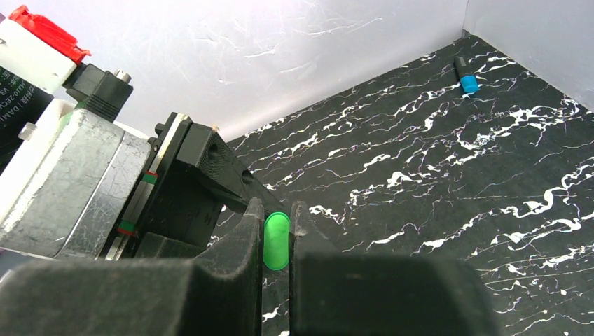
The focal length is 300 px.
is point (x=539, y=316) closer than 30cm to the camera
Write 1 for yes and 0 for no.
0
Along the viewing direction, how far away is point (x=310, y=61)? Measure in centimeters.
64.0
From where this photo was taken, how far away is point (x=543, y=103)? Measure in centimeters.
54.0
Please determine how far apart point (x=113, y=148) and point (x=340, y=188) are. Measure in centimeters.
47.0
How far off is point (x=111, y=205) from point (x=197, y=141)? Measure in centimeters.
6.2
Give me the range from the camera to point (x=113, y=148). Measure in centimeters.
9.0
